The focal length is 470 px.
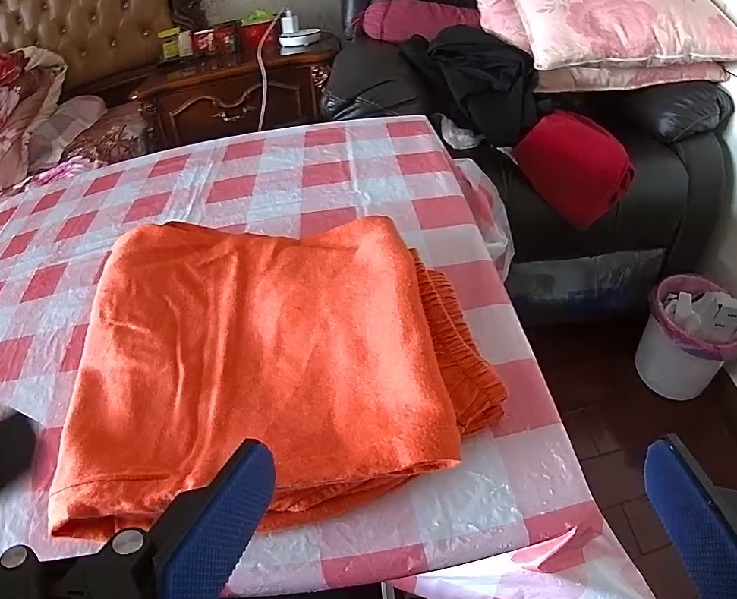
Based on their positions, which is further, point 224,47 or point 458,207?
point 224,47

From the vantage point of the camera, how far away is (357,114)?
0.766m

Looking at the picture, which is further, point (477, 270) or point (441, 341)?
point (477, 270)

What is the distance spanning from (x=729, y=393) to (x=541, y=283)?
0.564 m

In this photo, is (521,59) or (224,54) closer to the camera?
(521,59)

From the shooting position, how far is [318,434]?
25.9 cm

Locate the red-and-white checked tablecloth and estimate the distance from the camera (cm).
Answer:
(337, 169), 51.3 cm

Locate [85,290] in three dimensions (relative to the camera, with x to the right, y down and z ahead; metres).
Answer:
(-0.283, -0.011, 0.401)

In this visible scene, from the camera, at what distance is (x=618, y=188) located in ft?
2.410

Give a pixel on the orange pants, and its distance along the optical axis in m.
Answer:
(261,367), 0.298 m

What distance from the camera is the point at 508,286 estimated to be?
906mm

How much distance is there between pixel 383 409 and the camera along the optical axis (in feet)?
0.832

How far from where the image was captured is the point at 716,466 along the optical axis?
74.4 centimetres

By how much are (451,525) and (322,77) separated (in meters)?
1.149

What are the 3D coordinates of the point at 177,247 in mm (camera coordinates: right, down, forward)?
(-158, -42, 360)

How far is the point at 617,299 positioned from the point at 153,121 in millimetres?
1261

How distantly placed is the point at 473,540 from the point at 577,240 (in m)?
0.743

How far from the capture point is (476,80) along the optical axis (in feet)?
2.530

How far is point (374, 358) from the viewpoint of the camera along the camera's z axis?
0.278 metres
